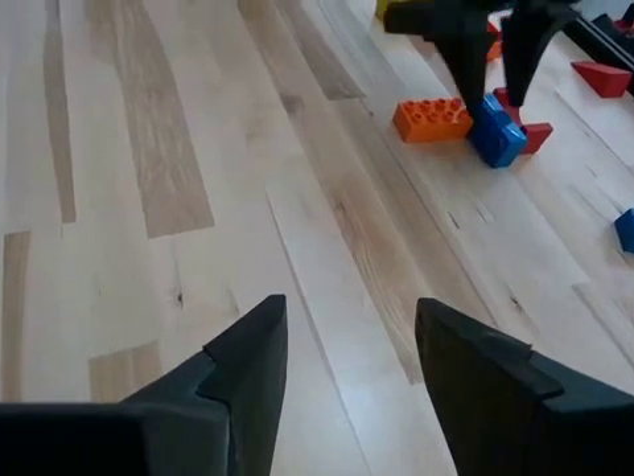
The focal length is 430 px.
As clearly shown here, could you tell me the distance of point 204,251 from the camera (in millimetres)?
293

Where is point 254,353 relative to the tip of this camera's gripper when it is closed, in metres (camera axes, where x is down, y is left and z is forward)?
(0.002, 0.021, -0.035)

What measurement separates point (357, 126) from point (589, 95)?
11.32 inches

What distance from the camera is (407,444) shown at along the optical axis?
9.53 inches

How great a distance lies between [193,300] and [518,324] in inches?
8.66

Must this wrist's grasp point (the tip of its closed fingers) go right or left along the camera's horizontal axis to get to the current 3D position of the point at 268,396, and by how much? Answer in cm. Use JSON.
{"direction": "left", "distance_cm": 2.0}

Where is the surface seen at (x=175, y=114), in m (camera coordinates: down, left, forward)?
(-0.105, 0.121, 0.363)

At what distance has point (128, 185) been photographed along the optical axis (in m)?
0.315

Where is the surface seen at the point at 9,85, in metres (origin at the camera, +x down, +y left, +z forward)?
(-0.128, 0.257, 0.355)

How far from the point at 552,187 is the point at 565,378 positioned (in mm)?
368

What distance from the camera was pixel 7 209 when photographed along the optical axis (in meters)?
0.289

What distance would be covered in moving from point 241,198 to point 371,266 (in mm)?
109

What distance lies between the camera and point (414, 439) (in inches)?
9.62

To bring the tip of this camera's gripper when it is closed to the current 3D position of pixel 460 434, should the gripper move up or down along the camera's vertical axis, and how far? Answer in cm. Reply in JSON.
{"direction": "down", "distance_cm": 1.9}

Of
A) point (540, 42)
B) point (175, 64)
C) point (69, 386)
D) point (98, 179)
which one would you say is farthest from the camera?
point (175, 64)

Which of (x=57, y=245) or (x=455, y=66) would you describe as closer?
(x=57, y=245)

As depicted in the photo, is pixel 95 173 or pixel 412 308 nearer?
pixel 412 308

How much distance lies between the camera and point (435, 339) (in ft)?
0.298

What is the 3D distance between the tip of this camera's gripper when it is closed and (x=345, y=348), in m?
0.168

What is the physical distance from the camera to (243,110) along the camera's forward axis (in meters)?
0.379

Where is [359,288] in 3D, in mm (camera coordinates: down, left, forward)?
(35, -29, 295)

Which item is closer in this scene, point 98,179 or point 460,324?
point 460,324

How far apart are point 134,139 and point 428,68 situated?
0.309 metres

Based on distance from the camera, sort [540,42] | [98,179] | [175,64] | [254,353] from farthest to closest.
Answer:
1. [175,64]
2. [540,42]
3. [98,179]
4. [254,353]

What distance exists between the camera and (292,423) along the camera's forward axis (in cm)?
23.9

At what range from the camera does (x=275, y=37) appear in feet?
1.476

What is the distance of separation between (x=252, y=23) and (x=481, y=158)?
278mm
